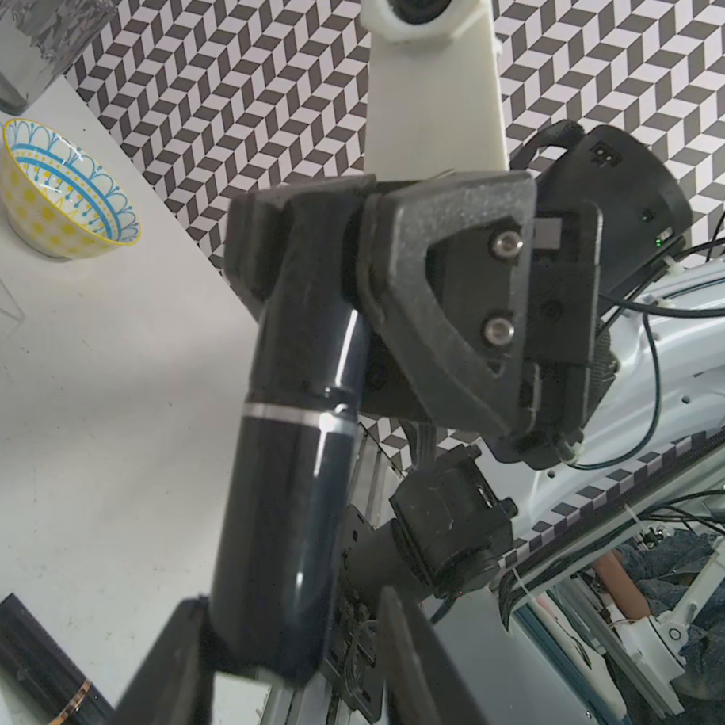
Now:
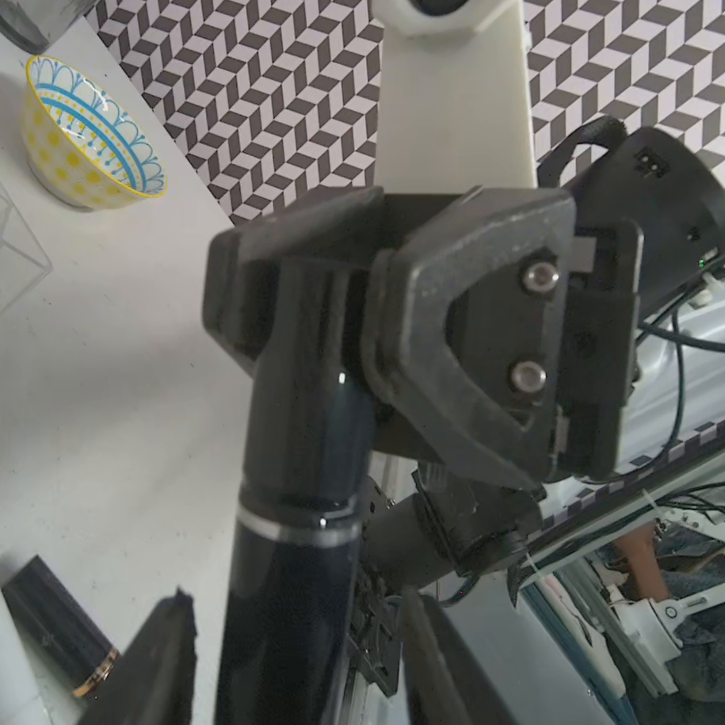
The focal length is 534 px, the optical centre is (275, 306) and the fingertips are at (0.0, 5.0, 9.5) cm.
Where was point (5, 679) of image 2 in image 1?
out of view
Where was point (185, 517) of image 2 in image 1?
[162, 552]
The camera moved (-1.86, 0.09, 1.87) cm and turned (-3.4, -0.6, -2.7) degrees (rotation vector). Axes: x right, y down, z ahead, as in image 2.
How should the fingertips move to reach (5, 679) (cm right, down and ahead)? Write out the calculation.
In image 1: out of view, so can't triangulate
Depth ~ 18.3 cm
Right of the camera ~ -9.4 cm
Down from the camera ~ 12.0 cm
Offset = (right, down, depth) - fingertips = (-9.4, 12.0, 18.3) - (0.0, 5.0, 9.5) = (-9.4, 7.0, 8.8) cm
Between the fingers? no
